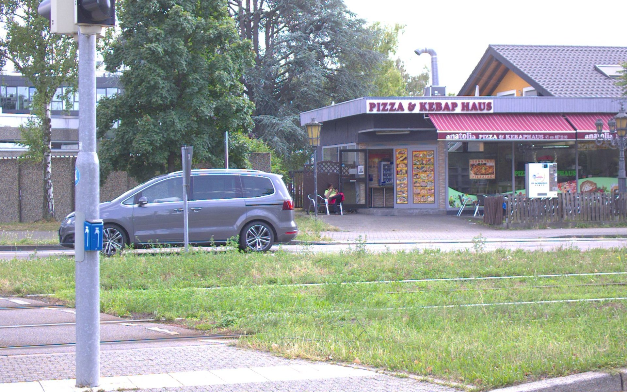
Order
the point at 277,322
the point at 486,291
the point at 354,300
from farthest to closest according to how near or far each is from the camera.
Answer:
the point at 486,291 → the point at 354,300 → the point at 277,322

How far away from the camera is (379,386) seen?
7694 millimetres

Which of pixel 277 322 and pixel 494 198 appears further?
pixel 494 198

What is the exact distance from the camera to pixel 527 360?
8.28 metres

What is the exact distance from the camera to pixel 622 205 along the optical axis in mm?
33964

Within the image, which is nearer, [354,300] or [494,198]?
[354,300]

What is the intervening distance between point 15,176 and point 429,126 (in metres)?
14.8

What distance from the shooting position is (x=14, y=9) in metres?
36.7

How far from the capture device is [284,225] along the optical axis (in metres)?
22.5

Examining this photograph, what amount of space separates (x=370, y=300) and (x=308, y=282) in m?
2.95

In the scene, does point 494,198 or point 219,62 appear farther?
point 494,198

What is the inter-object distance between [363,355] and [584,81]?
3963cm

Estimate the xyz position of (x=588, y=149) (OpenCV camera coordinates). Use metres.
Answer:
(11.23, -1.70, 45.35)

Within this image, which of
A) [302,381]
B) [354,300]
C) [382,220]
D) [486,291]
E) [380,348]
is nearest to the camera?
[302,381]

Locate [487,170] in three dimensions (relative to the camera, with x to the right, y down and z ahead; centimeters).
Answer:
(603, -75, 3831)

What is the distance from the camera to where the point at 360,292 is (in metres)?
13.1

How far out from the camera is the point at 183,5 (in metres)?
33.5

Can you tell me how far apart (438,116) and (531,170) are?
406 centimetres

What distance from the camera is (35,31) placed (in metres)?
34.6

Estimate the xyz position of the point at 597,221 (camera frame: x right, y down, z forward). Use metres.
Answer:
(8.63, 0.87, 33.77)

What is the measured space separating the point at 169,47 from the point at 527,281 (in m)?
18.2

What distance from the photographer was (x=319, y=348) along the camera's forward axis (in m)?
8.98

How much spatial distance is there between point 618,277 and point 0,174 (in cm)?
2874
